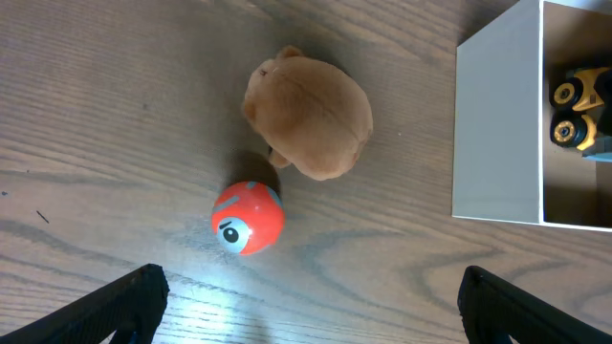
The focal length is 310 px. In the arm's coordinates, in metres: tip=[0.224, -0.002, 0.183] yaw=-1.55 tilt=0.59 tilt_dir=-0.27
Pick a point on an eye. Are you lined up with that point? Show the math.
Eye: at (232, 233)
Spot straight below the gripper: (270, 236)
Error right in the picture ≈ -0.028 m
Error up in the picture ≈ 0.003 m
Picture right, in the arm's axes = (cos(yaw), sin(yaw)) = (cos(-1.55), sin(-1.55)) = (0.021, -1.000)
Picture up, in the arm's axes = (-sin(yaw), cos(yaw)) = (1.000, 0.021)
Move = error right × picture right + error up × picture up = -0.028 × (0.021, -1.000) + 0.003 × (1.000, 0.021) = (0.002, 0.028) m
Target = tip + move = (0.224, -0.002) + (0.002, 0.028) = (0.226, 0.026) m
Length of the move = √(0.002² + 0.028²) = 0.028 m
Lined up (within 0.02 m)? 0.028 ≥ 0.02, so no
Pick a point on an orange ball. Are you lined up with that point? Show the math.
Orange ball: at (247, 221)
Spot straight below the gripper: (270, 236)
Error right in the picture ≈ -0.018 m
Error up in the picture ≈ 0.011 m
Picture right, in the arm's axes = (cos(yaw), sin(yaw)) = (cos(-1.55), sin(-1.55)) = (0.021, -1.000)
Picture up, in the arm's axes = (-sin(yaw), cos(yaw)) = (1.000, 0.021)
Move = error right × picture right + error up × picture up = -0.018 × (0.021, -1.000) + 0.011 × (1.000, 0.021) = (0.011, 0.018) m
Target = tip + move = (0.224, -0.002) + (0.011, 0.018) = (0.235, 0.016) m
Length of the move = √(0.011² + 0.018²) = 0.021 m
Lined up (within 0.02 m)? 0.021 ≥ 0.02, so no
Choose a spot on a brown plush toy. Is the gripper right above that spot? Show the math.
Brown plush toy: at (307, 105)
Spot straight below the gripper: (270, 236)
Error right in the picture ≈ 0.022 m
Error up in the picture ≈ 0.095 m
Picture right, in the arm's axes = (cos(yaw), sin(yaw)) = (cos(-1.55), sin(-1.55)) = (0.021, -1.000)
Picture up, in the arm's axes = (-sin(yaw), cos(yaw)) = (1.000, 0.021)
Move = error right × picture right + error up × picture up = 0.022 × (0.021, -1.000) + 0.095 × (1.000, 0.021) = (0.095, -0.020) m
Target = tip + move = (0.224, -0.002) + (0.095, -0.020) = (0.319, -0.022) m
Length of the move = √(0.095² + (-0.020)²) = 0.097 m
Lined up (within 0.02 m)? 0.097 ≥ 0.02, so no
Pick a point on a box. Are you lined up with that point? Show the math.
Box: at (526, 182)
Spot straight below the gripper: (270, 236)
Error right in the picture ≈ 0.187 m
Error up in the picture ≈ 0.042 m
Picture right, in the arm's axes = (cos(yaw), sin(yaw)) = (cos(-1.55), sin(-1.55)) = (0.021, -1.000)
Picture up, in the arm's axes = (-sin(yaw), cos(yaw)) = (1.000, 0.021)
Move = error right × picture right + error up × picture up = 0.187 × (0.021, -1.000) + 0.042 × (1.000, 0.021) = (0.046, -0.186) m
Target = tip + move = (0.224, -0.002) + (0.046, -0.186) = (0.270, -0.188) m
Length of the move = √(0.046² + (-0.186)²) = 0.192 m
Lined up (within 0.02 m)? 0.192 ≥ 0.02, so no
